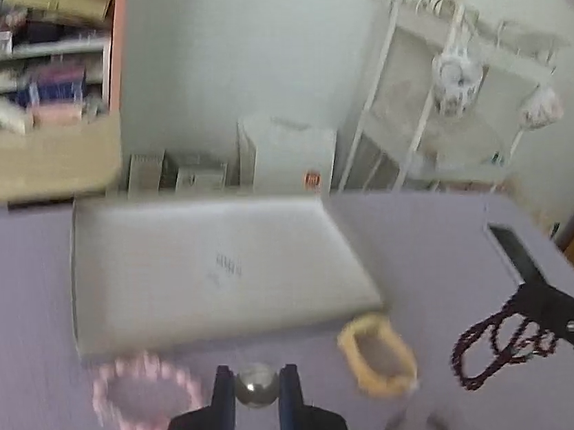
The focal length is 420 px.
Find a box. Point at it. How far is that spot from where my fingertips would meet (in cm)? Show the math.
Where the fingertips would meet: at (256, 387), depth ≈ 13.1 cm
Box: at (283, 157), depth ≈ 100.0 cm
Ahead = object depth − fingertip depth = 100.0 − 13.1 = 86.9 cm
Right of the fingertips ≈ 6.5 cm
Down from the fingertips ≈ -32.4 cm
Distance = √(ahead² + right² + down²) = √(86.9² + 6.5² + (-32.4)²) = 93.0 cm
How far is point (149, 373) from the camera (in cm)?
32.6
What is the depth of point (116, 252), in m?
0.409
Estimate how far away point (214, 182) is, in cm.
75.3
